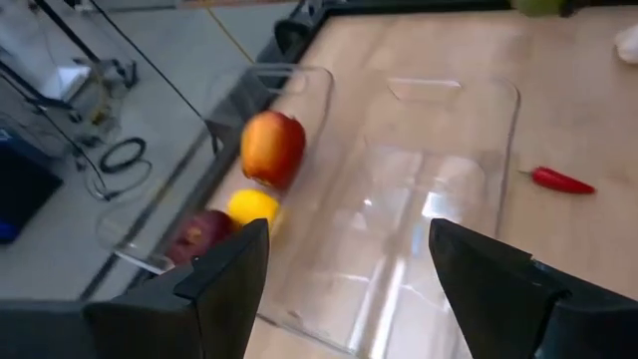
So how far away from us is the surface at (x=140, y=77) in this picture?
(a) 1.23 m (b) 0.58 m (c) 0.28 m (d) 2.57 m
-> (d)
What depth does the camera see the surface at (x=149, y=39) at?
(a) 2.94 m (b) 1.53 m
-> (a)
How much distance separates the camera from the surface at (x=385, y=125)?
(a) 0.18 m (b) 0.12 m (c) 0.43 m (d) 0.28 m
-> (c)
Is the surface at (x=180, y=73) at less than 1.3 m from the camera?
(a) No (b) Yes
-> (a)
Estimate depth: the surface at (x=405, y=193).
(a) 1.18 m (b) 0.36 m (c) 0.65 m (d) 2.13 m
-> (b)
